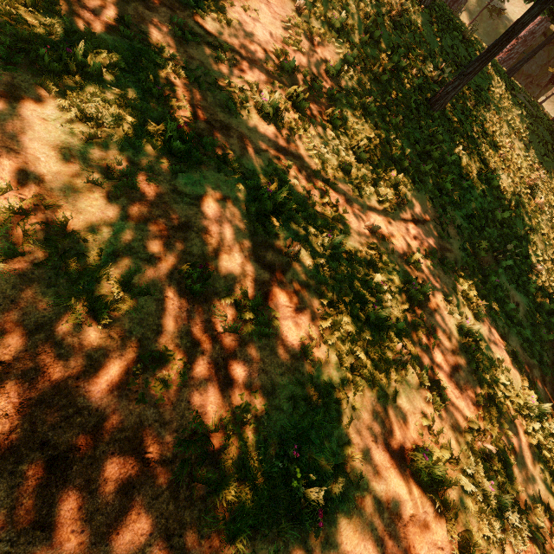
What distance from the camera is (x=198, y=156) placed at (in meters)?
5.27

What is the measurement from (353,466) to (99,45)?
28.5 ft

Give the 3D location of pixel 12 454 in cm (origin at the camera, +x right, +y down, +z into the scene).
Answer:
(-247, 165, 259)

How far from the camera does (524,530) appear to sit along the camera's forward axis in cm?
515

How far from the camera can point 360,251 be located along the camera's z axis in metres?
6.57

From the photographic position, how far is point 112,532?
2.69 meters

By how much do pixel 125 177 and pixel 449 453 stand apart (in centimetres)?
747

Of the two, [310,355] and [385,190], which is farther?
[385,190]

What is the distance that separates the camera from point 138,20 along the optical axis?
6129 mm

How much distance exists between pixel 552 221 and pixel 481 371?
472 inches

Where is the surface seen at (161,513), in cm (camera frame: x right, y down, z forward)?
(-122, 249, 292)

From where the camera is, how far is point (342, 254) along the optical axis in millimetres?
6215

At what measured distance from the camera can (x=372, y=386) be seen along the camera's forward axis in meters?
4.97

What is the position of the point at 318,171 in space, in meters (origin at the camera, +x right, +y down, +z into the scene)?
(1.09, -2.74, 7.22)

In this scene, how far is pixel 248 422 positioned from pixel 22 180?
171 inches

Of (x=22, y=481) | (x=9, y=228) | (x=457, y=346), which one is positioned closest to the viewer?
(x=22, y=481)

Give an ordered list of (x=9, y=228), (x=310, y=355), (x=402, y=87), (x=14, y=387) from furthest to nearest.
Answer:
(x=402, y=87) → (x=310, y=355) → (x=9, y=228) → (x=14, y=387)

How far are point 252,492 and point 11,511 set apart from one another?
2.30 meters

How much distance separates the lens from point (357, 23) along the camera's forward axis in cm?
1048

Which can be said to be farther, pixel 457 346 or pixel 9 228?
pixel 457 346

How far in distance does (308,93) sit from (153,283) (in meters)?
7.16

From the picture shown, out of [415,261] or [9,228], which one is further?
[415,261]

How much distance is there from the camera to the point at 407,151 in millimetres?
9141
